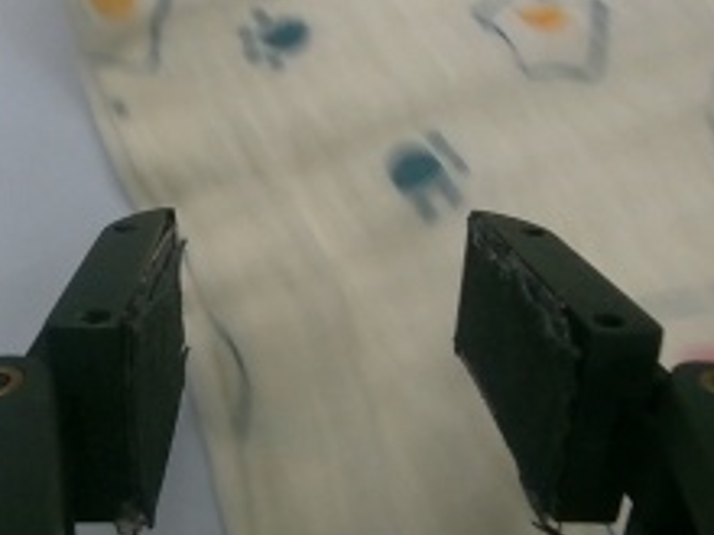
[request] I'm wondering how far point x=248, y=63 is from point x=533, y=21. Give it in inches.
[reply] 2.8
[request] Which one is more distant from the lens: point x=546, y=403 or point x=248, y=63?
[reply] point x=248, y=63
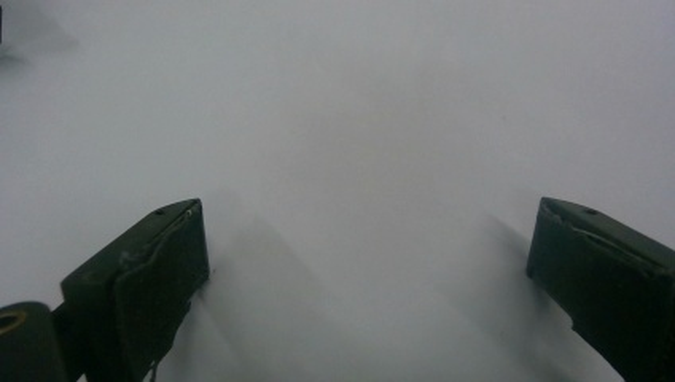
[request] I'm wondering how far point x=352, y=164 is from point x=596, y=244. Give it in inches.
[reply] 3.0
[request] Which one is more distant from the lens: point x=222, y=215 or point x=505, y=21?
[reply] point x=505, y=21
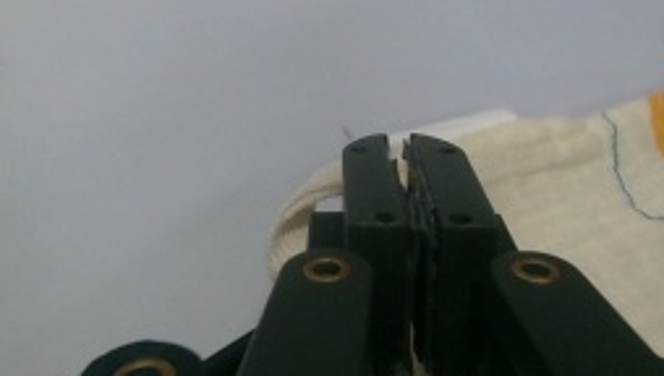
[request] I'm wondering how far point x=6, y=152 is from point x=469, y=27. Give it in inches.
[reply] 5.2
